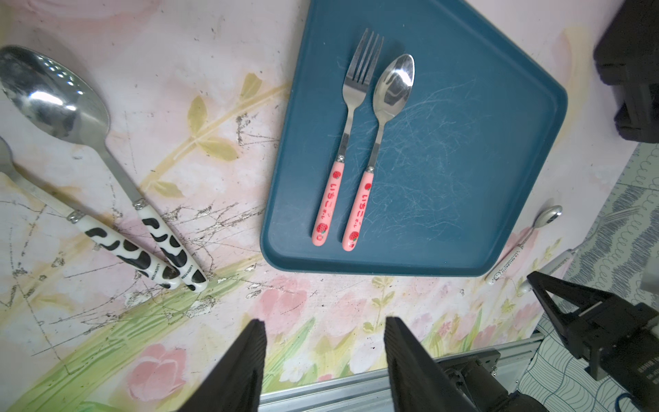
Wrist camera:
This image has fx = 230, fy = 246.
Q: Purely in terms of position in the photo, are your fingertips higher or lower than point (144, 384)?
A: higher
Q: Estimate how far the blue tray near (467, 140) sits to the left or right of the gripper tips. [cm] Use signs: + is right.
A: 17.0
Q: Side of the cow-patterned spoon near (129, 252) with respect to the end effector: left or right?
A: left
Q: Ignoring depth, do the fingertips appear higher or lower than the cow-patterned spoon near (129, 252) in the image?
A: lower
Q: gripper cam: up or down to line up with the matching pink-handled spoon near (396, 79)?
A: up
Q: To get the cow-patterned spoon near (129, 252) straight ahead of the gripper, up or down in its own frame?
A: down
